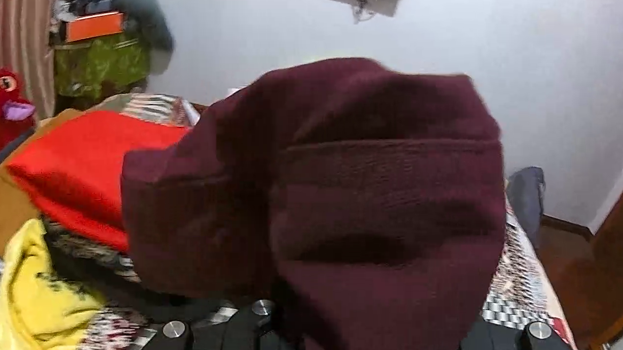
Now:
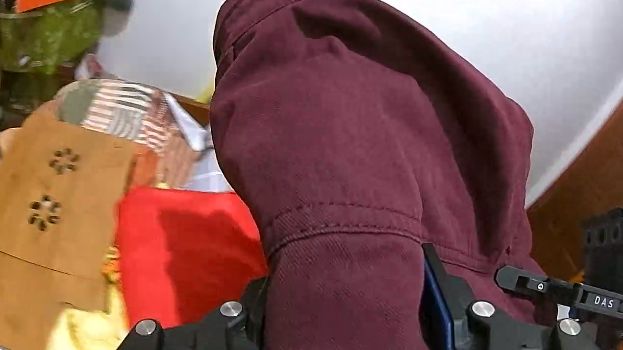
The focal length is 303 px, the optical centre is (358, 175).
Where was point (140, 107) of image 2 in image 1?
[163, 113]
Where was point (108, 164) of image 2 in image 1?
hidden
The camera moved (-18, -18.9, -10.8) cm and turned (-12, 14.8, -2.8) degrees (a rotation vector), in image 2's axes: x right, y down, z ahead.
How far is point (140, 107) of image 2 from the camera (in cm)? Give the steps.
Same point in image 1: (163, 113)
Lens distortion: too large to triangulate
Depth by eye ≈ 65.0 cm
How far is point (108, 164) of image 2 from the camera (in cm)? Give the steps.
Same point in image 1: hidden, so can't triangulate
Depth by eye ≈ 47.4 cm
